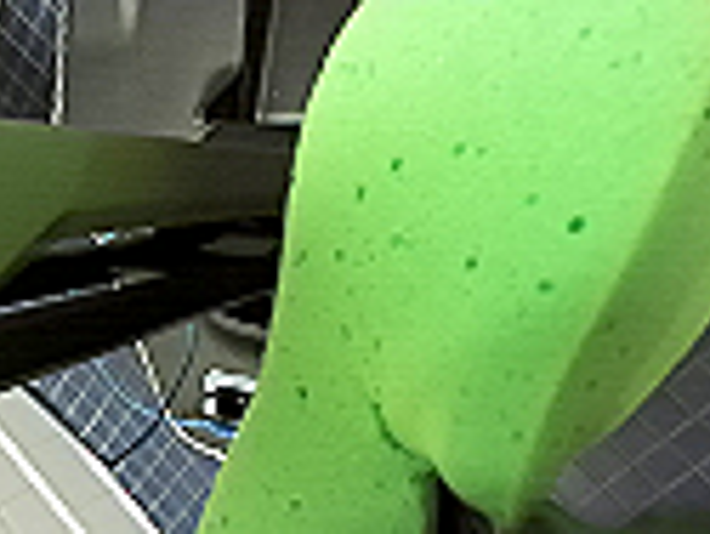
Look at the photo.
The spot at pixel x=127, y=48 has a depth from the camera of 507 millimeters.
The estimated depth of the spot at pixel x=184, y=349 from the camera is 490 millimeters.
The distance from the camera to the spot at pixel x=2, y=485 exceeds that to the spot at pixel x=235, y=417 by 482 millimeters.
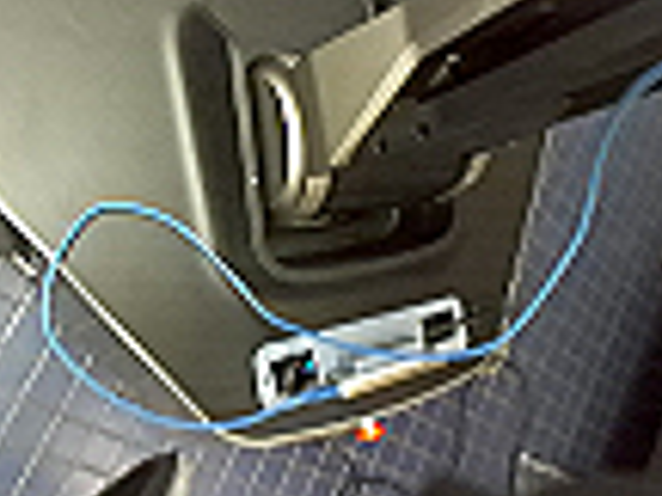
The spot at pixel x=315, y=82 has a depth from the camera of 363 millimeters.
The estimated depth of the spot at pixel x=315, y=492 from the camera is 851 millimeters.
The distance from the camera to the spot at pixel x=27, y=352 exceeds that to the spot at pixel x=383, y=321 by 134 millimeters.
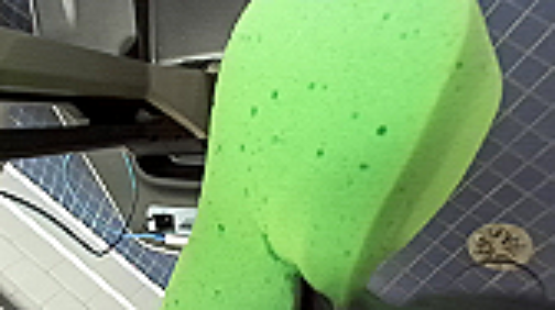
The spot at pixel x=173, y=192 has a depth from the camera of 485 millimeters.
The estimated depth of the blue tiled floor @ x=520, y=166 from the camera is 582 millimeters.
